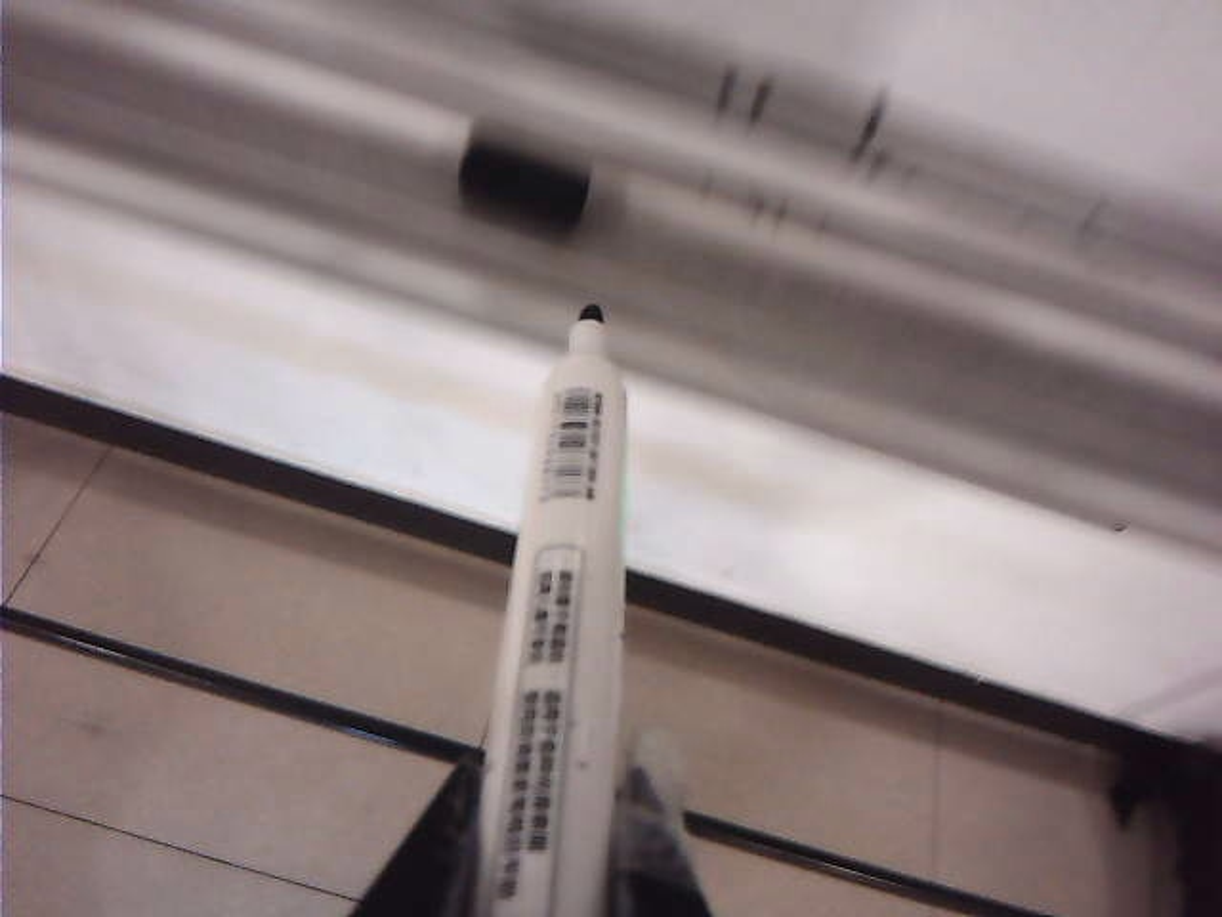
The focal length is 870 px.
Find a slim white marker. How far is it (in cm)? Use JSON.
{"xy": [548, 765], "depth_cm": 9.2}
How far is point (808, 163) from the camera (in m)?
0.237
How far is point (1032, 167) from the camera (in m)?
0.231
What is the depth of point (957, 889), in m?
0.781
